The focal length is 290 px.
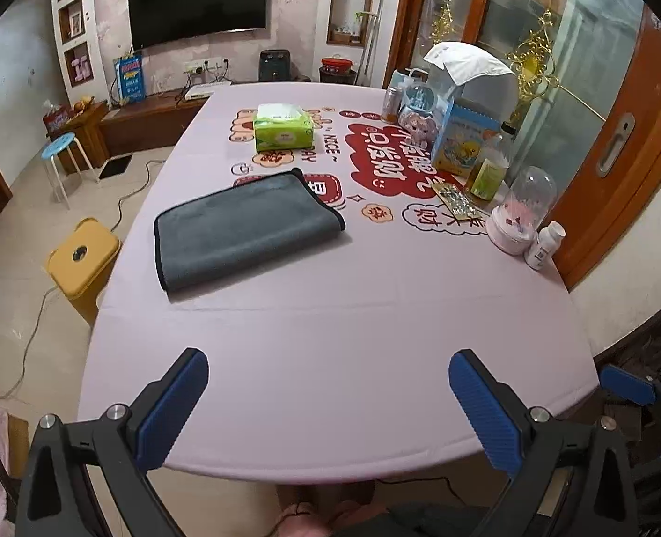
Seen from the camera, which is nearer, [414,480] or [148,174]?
[414,480]

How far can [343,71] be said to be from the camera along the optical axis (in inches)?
63.37

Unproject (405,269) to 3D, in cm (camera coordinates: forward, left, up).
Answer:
(44.9, -12.0, -0.2)

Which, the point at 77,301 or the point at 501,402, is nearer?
the point at 501,402

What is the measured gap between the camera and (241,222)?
45.4cm

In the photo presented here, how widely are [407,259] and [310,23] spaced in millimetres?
2127

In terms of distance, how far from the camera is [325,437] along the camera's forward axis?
0.960ft

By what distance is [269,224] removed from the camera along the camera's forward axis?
0.453m

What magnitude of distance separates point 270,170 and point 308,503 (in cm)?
97.8

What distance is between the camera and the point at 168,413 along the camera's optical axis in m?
0.074

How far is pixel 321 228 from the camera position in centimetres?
44.9

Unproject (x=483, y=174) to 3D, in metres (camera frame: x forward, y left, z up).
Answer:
(0.518, -0.320, 0.196)

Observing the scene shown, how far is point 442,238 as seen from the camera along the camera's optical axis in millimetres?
502

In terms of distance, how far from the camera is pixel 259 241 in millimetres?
424

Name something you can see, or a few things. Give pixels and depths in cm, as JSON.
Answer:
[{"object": "tissue pack", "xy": [283, 133], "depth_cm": 58.5}, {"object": "bottles", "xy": [544, 246], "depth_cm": 44.2}, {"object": "towel", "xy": [243, 229], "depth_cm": 44.3}]

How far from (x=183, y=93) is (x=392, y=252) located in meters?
2.242

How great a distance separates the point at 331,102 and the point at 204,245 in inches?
26.74

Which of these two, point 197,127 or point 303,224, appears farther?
point 197,127
